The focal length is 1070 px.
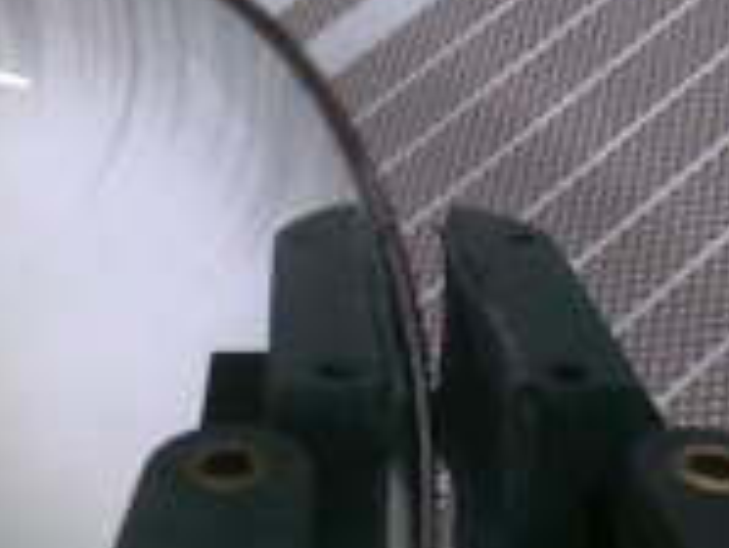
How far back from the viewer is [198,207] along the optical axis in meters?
0.160

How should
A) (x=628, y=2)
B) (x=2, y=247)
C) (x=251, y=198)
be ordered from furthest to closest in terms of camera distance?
(x=628, y=2) → (x=2, y=247) → (x=251, y=198)

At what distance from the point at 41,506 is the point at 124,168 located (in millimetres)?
55

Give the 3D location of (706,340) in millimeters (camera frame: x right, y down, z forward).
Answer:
(52, 10, 166)

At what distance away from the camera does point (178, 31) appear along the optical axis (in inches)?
6.21

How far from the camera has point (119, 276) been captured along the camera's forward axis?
16.8cm

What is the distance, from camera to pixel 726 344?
0.165 m

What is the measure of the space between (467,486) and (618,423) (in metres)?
0.016

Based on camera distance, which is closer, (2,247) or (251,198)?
(251,198)

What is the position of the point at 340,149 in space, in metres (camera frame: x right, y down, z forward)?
(-0.003, -0.015, 0.126)

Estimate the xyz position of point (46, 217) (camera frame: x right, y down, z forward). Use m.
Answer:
(-0.053, -0.010, 0.175)

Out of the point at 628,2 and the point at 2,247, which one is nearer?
the point at 2,247

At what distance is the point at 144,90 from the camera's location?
164 millimetres

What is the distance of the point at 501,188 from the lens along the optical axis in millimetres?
187

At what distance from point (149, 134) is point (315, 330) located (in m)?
0.092

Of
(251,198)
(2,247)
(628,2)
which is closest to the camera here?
(251,198)

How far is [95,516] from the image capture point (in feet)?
0.529

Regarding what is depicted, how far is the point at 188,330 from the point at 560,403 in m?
0.095

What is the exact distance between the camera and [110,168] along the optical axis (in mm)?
169

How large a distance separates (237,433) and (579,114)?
0.442 feet

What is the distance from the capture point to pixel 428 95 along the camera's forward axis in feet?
0.659

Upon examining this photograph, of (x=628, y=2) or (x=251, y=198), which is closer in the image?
(x=251, y=198)

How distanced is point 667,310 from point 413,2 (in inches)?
3.31
